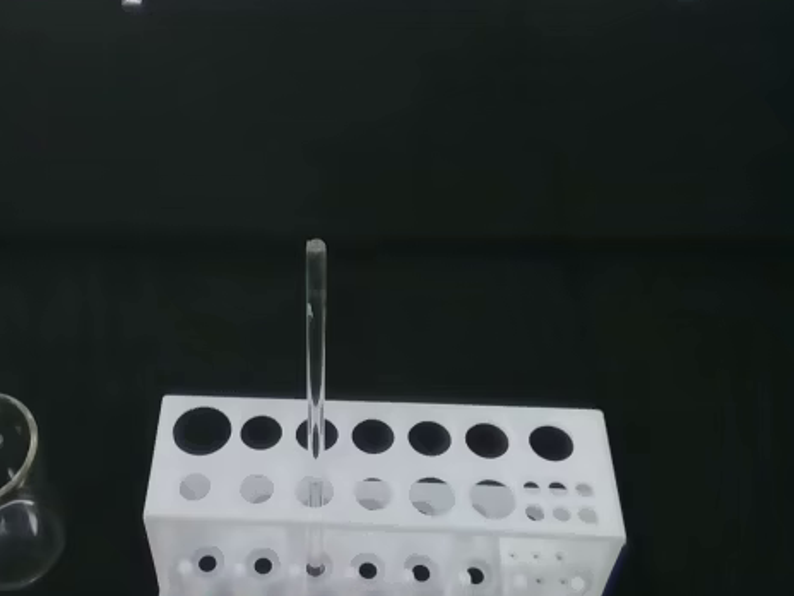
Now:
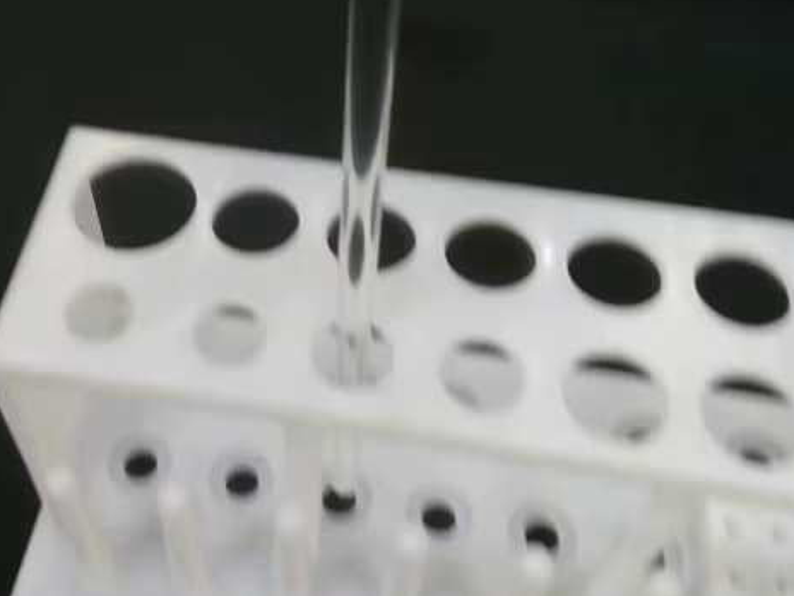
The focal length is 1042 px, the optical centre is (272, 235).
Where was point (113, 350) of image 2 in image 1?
[205, 502]
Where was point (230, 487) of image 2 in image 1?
[257, 570]
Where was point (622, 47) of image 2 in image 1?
[445, 287]
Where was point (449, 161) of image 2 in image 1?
[354, 369]
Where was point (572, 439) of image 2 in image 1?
[414, 518]
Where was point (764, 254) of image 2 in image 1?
[497, 423]
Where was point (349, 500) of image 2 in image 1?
[321, 568]
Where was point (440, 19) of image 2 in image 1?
[341, 280]
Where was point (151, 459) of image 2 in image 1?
[213, 561]
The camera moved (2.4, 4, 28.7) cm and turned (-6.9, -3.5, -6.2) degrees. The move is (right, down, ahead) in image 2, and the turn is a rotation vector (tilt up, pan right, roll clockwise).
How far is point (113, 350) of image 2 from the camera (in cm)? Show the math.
Same point in image 1: (205, 502)
Lens distortion: small
Without the rotation = (205, 502) rotated by (6.9, 3.5, 6.2) degrees = (248, 366)
Disparity in x = 248 - 113 = 135 px
Pixels from centre = 248 - 272 = -24 px
Depth = (focal length × move right - pixels from centre × move ahead) / disparity = (1042 × 2.4 - (-24) × 28.7) / 135 = (2500.8 - (-688.8)) / 135 = 3189.6 / 135 = 23.6 cm
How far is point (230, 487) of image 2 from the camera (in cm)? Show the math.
Same point in image 1: (257, 570)
Lens distortion: small
Without the rotation = (257, 570) rotated by (6.9, 3.5, 6.2) degrees = (292, 436)
Disparity in x = 292 - 230 = 62 px
Pixels from centre = 292 - 272 = 20 px
Depth = (focal length × move right - pixels from centre × move ahead) / disparity = (1042 × 2.4 - 20 × 28.7) / 62 = (2500.8 - 574) / 62 = 1926.8 / 62 = 31.1 cm
